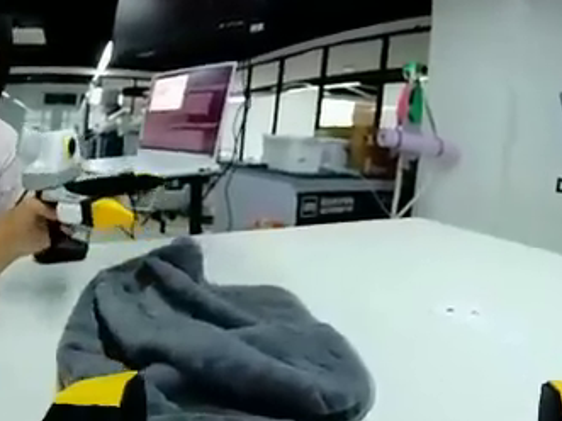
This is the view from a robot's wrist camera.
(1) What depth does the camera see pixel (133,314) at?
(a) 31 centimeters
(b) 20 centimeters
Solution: (a)
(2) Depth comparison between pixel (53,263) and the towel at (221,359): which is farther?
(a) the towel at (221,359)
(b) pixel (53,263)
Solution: (b)
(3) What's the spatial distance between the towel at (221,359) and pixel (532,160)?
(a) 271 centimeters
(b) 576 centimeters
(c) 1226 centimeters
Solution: (a)
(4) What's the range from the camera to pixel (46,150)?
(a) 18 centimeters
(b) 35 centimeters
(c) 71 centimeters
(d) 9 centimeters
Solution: (b)
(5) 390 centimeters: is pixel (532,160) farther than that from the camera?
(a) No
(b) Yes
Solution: (a)
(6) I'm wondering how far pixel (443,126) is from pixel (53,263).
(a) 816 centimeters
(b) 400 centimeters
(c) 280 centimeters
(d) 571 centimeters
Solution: (c)
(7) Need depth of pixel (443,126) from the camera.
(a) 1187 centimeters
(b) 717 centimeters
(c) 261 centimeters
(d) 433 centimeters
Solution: (c)
